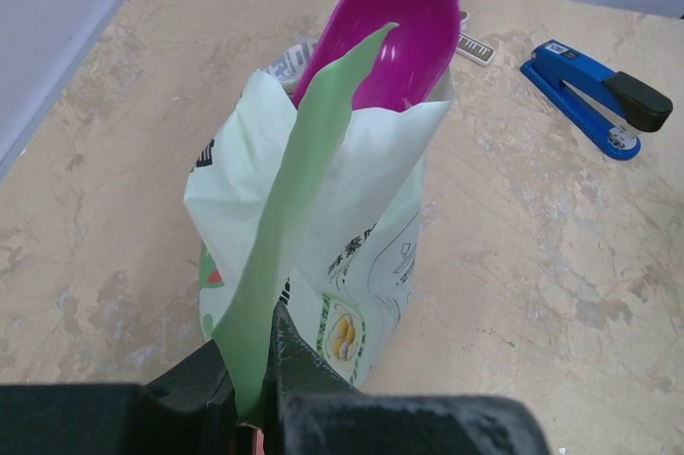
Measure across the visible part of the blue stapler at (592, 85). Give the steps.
True span ≈ 13.6 cm
Opposite edges: (546, 42), (642, 131)
Span in the image = √((642 − 546)² + (131 − 42)²) = 131 px
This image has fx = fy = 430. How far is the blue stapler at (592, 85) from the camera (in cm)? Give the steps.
Distance = focal length × true span ÷ span in the image = 430 × 13.6 ÷ 131 = 44.6 cm
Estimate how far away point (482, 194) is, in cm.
43.1
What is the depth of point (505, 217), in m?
0.420
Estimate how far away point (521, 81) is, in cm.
48.4
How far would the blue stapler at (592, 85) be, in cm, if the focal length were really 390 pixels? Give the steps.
Distance = focal length × true span ÷ span in the image = 390 × 13.6 ÷ 131 = 40.5 cm
